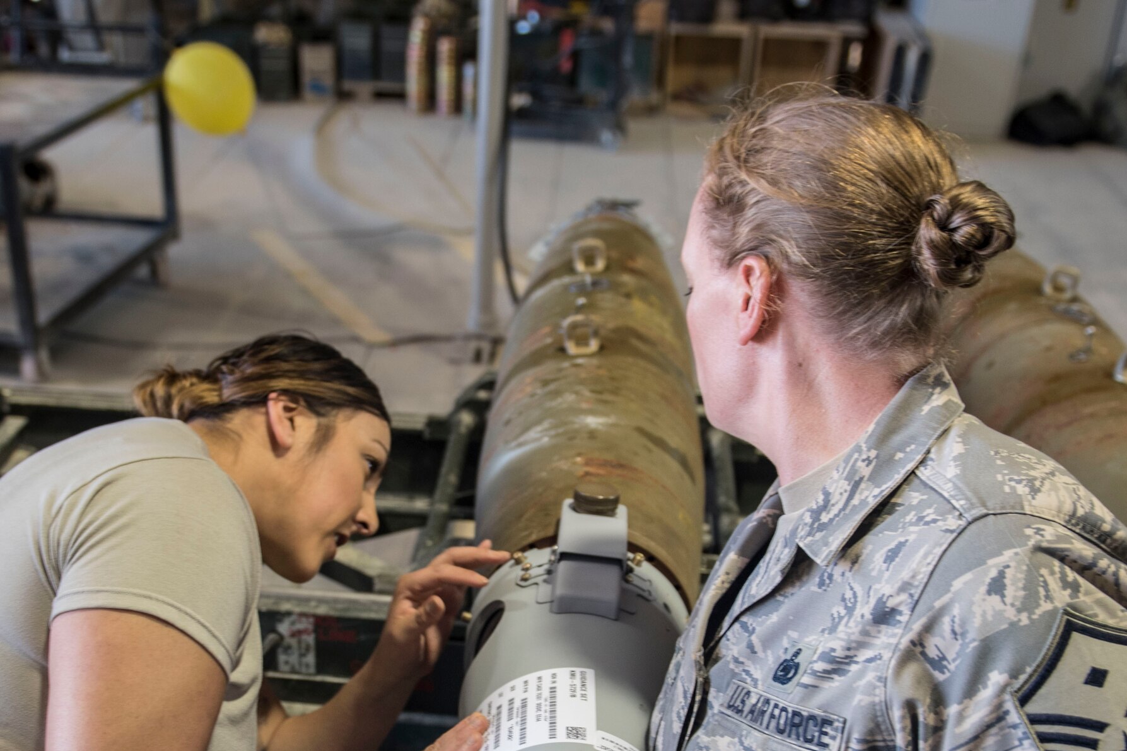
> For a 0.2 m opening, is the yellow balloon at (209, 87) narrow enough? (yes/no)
no
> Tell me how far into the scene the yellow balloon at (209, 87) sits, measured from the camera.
4.694 m
